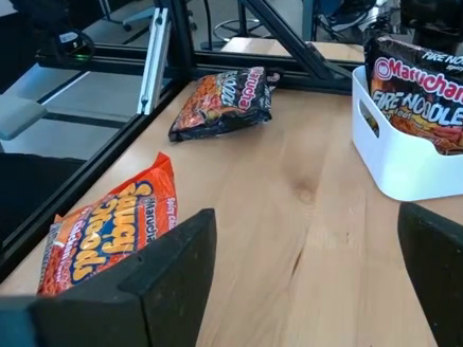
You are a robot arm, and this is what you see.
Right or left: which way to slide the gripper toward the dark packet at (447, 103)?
Right
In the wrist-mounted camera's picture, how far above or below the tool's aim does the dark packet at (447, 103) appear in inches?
0.2 inches up
